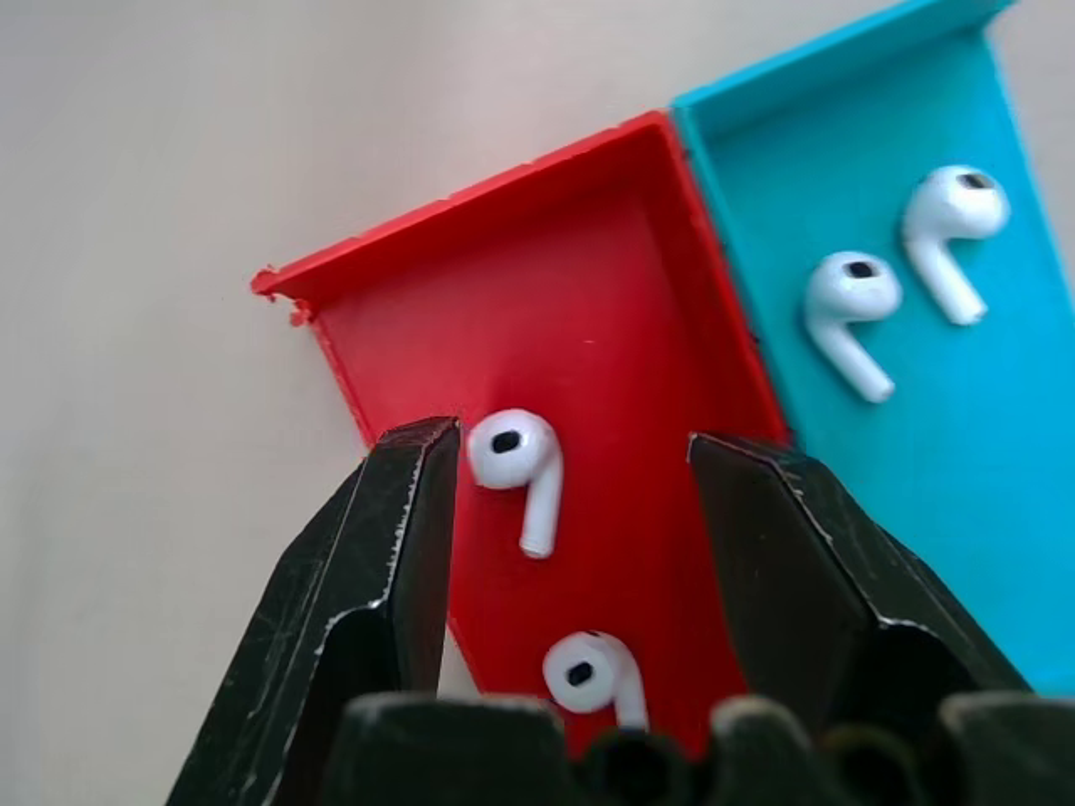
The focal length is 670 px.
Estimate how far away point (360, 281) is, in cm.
12.3
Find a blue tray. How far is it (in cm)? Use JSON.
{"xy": [812, 146], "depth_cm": 12.1}
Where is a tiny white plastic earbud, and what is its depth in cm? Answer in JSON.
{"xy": [852, 286], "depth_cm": 11.5}
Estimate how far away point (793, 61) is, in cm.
9.9
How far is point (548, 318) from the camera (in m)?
0.127
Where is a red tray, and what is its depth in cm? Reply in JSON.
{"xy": [561, 293], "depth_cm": 12.7}
